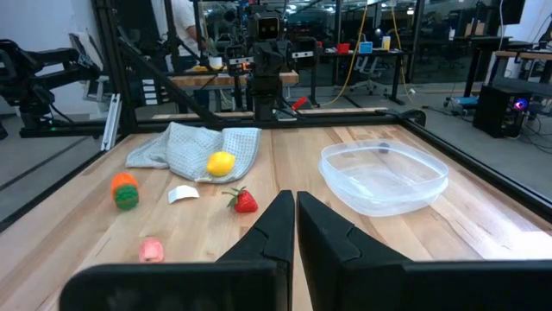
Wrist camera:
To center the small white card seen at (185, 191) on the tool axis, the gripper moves 154 millimetres to the left and 156 millimetres down.
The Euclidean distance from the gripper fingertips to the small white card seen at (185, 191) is 375 millimetres.
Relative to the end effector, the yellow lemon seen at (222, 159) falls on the left.
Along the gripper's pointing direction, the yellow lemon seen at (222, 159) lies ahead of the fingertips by 363 millimetres.
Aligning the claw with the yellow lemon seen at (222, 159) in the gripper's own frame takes 101 millimetres to the left and 124 millimetres down.
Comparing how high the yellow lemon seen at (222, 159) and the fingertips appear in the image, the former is higher.
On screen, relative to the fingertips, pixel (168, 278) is lower.
